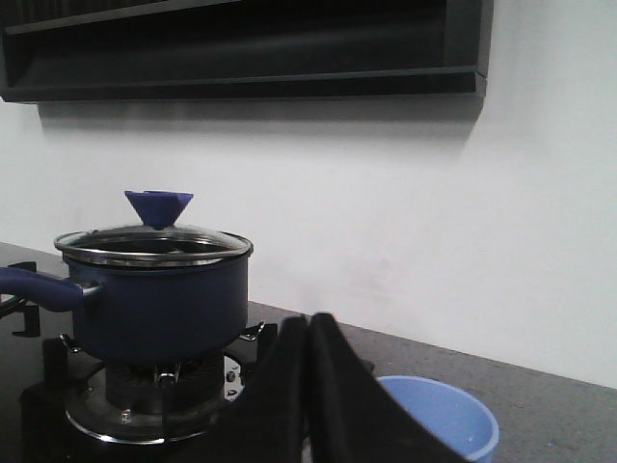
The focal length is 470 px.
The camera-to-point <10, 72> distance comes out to eight hundred seventy-eight millimetres.
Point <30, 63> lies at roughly eight hundred sixty-six millimetres from the camera.
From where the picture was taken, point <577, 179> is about five hundred six millimetres away.
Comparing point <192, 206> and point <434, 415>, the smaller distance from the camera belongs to point <434, 415>.
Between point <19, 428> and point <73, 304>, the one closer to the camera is point <73, 304>.
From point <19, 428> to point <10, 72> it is seven hundred twenty-six millimetres.
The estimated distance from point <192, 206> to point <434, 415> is five hundred seventy-three millimetres.
